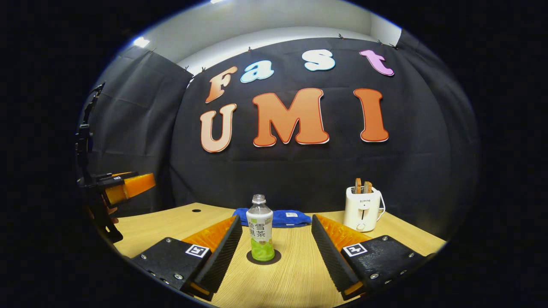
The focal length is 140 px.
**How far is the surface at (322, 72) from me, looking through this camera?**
547 mm

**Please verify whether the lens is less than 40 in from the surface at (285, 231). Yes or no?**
Yes

